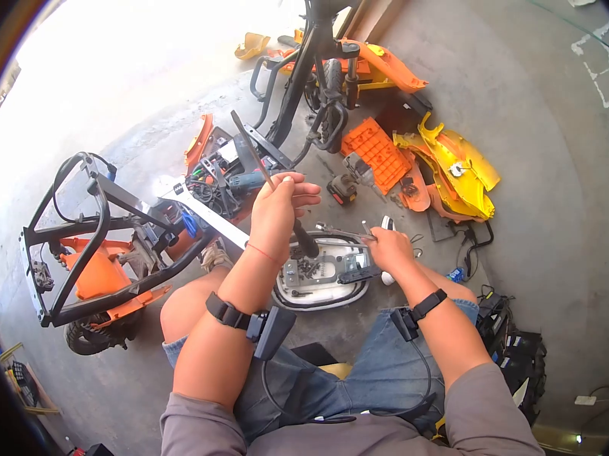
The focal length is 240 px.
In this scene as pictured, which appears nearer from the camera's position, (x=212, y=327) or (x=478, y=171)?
(x=212, y=327)

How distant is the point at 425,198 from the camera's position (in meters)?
0.999

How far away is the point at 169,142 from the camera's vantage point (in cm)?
82.3

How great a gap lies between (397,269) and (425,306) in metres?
0.088

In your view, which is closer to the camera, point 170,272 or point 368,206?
point 170,272

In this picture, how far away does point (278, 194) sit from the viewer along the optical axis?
295 mm

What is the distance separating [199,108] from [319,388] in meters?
1.095

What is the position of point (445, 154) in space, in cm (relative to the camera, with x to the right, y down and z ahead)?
(63.8, -34.0, 89.6)

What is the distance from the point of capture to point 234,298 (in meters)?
0.261

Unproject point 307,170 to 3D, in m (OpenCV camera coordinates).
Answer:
(0.011, -0.232, 0.935)

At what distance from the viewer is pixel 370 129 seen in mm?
1053

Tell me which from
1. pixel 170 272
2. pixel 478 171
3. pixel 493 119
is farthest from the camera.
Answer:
pixel 478 171

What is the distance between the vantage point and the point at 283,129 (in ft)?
2.216

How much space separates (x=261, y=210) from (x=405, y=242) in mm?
299

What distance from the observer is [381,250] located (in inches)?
17.26

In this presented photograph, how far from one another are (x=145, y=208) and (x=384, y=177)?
3.178 ft

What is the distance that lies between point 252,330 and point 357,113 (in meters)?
1.127

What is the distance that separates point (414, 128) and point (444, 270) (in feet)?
2.454

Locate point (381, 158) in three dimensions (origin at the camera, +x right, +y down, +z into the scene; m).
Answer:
(0.360, -0.336, 1.041)

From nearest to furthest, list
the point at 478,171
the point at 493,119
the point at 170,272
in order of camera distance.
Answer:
the point at 170,272 → the point at 493,119 → the point at 478,171

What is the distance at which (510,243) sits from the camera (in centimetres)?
89.0

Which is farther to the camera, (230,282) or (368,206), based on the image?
(368,206)

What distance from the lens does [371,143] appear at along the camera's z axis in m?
1.044
